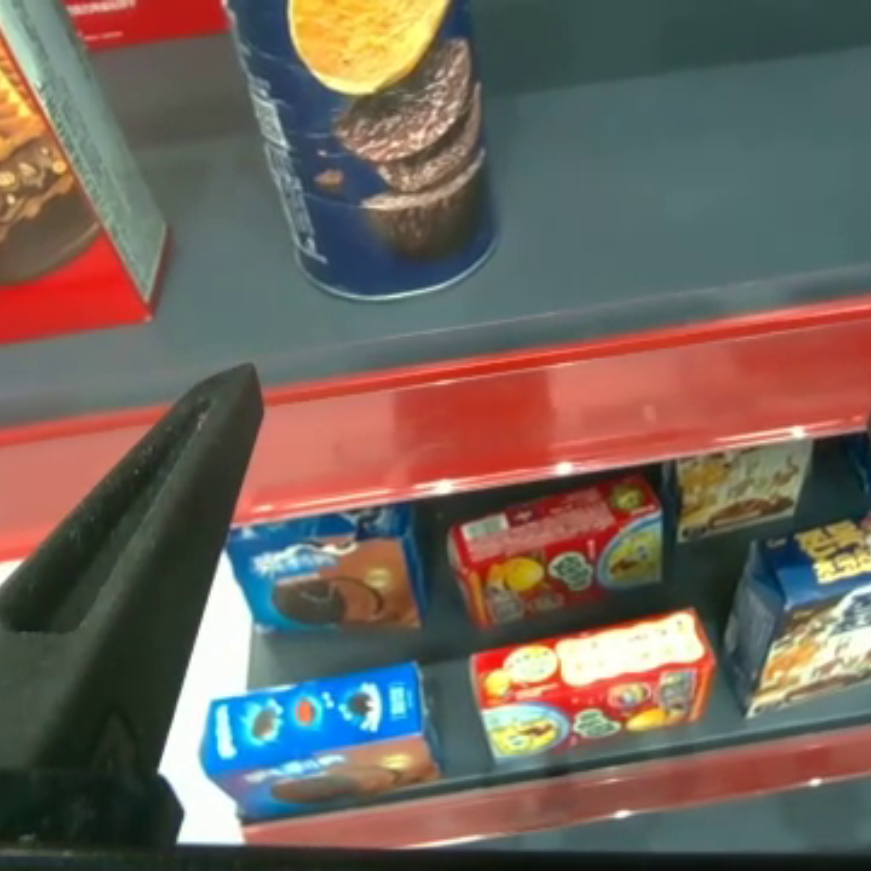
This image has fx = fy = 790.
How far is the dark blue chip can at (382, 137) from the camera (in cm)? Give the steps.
True size ~ 5.8 cm
Endpoints: (266, 158), (483, 119)
Apparent size = sqrt((483 - 266)**2 + (158 - 119)**2) = 220 px
Depth = focal length * true size / apparent size = 790 * 5.8 / 220 = 20.8 cm
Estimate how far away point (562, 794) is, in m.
0.506
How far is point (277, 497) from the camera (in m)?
0.228
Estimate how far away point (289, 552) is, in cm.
52.9
